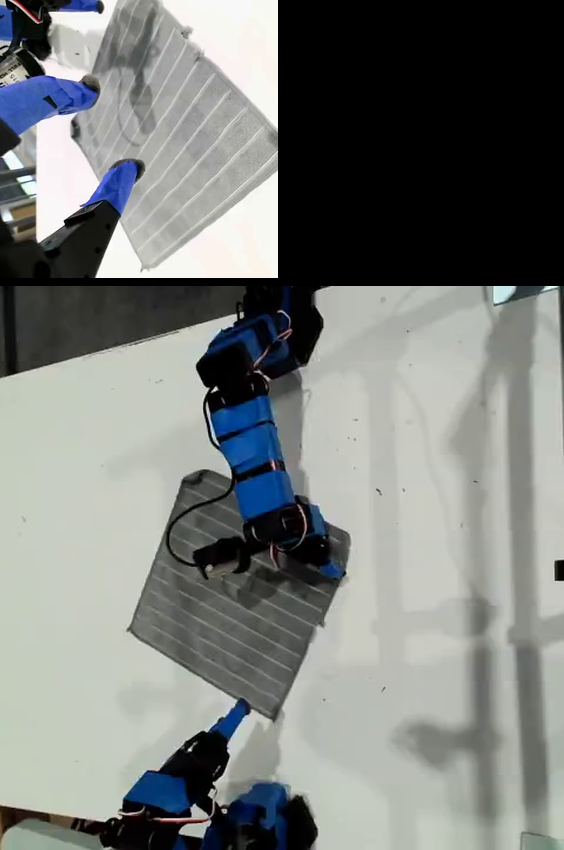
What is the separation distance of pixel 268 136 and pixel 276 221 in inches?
3.15

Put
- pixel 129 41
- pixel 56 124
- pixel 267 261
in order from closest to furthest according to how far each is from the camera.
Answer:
1. pixel 267 261
2. pixel 129 41
3. pixel 56 124

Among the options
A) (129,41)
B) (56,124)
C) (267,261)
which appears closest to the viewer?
(267,261)

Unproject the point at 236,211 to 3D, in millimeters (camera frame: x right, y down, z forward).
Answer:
(101, 75, 268)

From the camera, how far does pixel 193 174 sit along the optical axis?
0.306 metres

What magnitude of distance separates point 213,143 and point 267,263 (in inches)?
5.03

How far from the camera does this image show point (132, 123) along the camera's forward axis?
15.13 inches

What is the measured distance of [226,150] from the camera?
27.0cm

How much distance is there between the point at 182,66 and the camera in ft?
0.997

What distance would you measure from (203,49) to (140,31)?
10.7 centimetres

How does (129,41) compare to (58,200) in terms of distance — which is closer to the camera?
(129,41)

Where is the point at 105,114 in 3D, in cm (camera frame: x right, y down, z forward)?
(-5.5, -4.0, 43.7)

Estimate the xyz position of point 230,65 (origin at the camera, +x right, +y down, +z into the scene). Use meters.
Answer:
(0.091, -0.073, 0.257)

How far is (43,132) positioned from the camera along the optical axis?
2.149 feet

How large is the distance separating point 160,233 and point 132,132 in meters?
0.148

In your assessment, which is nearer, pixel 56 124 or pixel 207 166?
pixel 207 166

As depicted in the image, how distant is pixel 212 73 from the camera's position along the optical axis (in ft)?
0.898

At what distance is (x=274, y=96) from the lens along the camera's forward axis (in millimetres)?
228

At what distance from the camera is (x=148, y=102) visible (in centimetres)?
35.5

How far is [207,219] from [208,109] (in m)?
0.125

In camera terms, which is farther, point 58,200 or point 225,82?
point 58,200

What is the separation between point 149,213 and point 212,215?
0.364 feet

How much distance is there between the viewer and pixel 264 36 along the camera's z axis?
9.02 inches
